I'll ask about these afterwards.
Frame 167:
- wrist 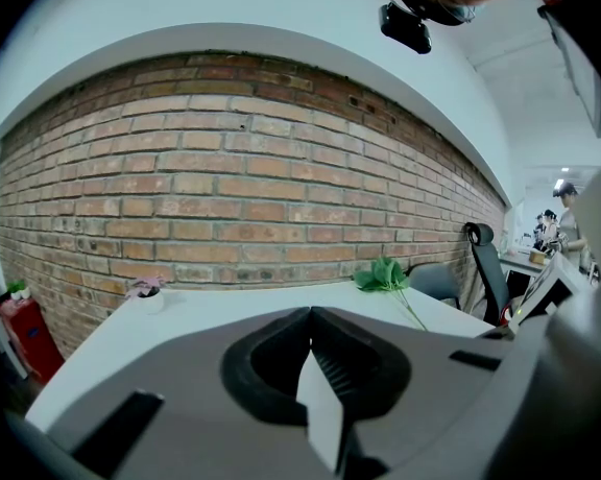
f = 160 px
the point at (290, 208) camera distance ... 16.2 inches
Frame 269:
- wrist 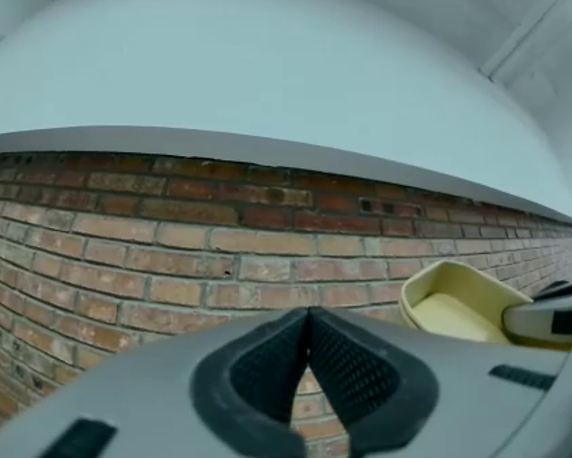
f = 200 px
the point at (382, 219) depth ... 19.9 inches
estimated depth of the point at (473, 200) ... 23.9 inches
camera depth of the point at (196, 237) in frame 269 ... 16.4 inches
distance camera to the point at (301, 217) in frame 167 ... 16.7 inches
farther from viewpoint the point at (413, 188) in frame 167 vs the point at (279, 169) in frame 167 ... the point at (413, 188) in frame 167
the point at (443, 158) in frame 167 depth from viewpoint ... 22.4 inches
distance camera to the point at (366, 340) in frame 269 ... 2.8 inches
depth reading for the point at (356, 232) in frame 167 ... 18.9 inches
